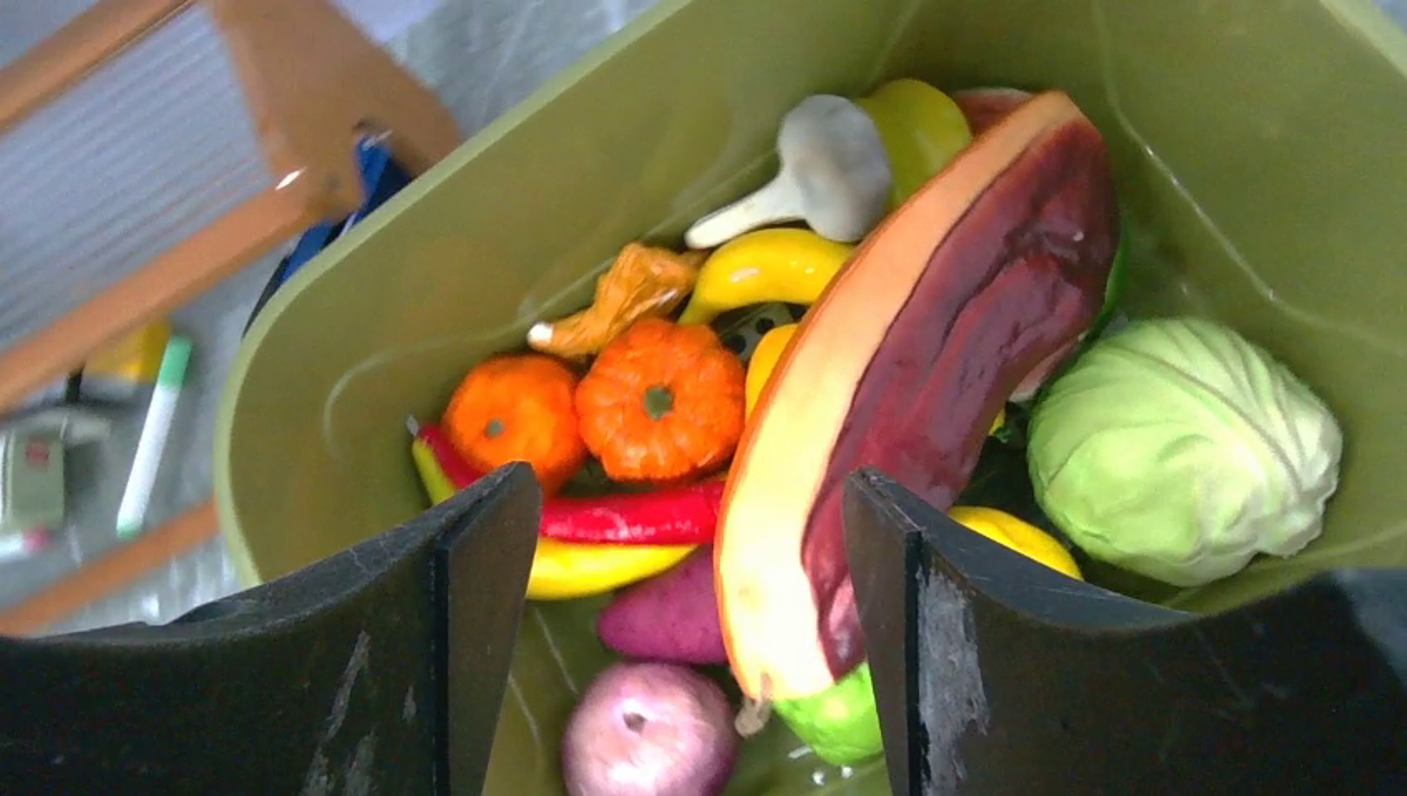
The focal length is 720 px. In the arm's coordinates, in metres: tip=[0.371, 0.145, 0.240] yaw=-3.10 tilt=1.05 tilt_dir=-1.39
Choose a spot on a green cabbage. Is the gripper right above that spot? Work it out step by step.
Green cabbage: pixel (1185, 435)
Spot straight below the gripper: (778, 496)
Gap right in the picture ~ 0.135 m
Gap up in the picture ~ 0.018 m
Picture right, in the arm's axes = (cos(yaw), sin(yaw)) = (cos(-3.10), sin(-3.10)) = (-0.999, -0.042)
Picture up, in the arm's axes = (-sin(yaw), cos(yaw)) = (0.042, -0.999)
Move = gap right * picture right + gap up * picture up = 0.135 * (-0.999, -0.042) + 0.018 * (0.042, -0.999) = (-0.134, -0.024) m
New position = tip + move = (0.371, 0.145) + (-0.134, -0.024) = (0.237, 0.121) m
Distance to move = sqrt((-0.134)**2 + (-0.024)**2) = 0.136 m
Lined up (within 0.02 m)? 0.136 >= 0.02, so no
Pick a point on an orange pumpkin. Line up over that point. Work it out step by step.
Orange pumpkin: pixel (661, 382)
Spot straight below the gripper: (778, 496)
Gap right in the picture ~ -0.057 m
Gap up in the picture ~ 0.050 m
Picture right, in the arm's axes = (cos(yaw), sin(yaw)) = (cos(-3.10), sin(-3.10)) = (-0.999, -0.042)
Picture up, in the arm's axes = (-sin(yaw), cos(yaw)) = (0.042, -0.999)
Move = gap right * picture right + gap up * picture up = -0.057 * (-0.999, -0.042) + 0.050 * (0.042, -0.999) = (0.059, -0.048) m
New position = tip + move = (0.371, 0.145) + (0.059, -0.048) = (0.430, 0.097) m
Distance to move = sqrt(0.059**2 + (-0.048)**2) = 0.076 m
Lined up to begin with (within 0.02 m)? 0.076 >= 0.02, so no
